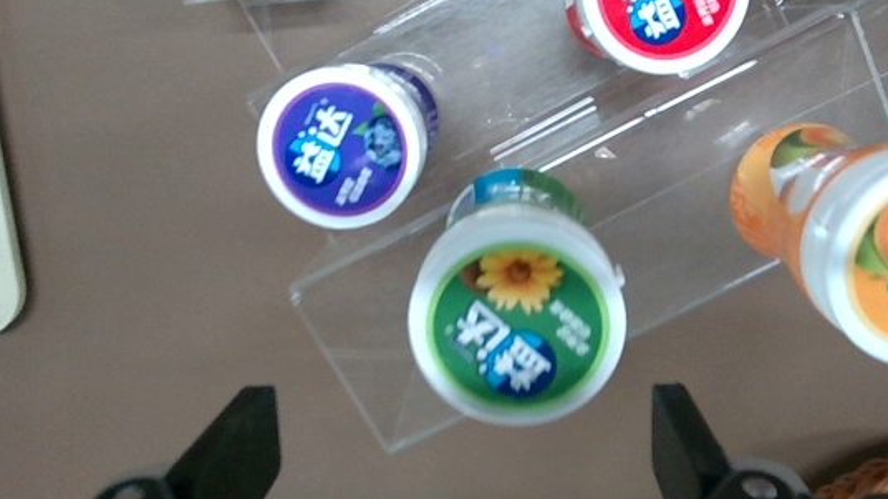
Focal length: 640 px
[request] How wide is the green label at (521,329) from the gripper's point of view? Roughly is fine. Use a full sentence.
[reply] A grasp on the green label at (521,329) requires a jaw opening of about 4 centimeters.
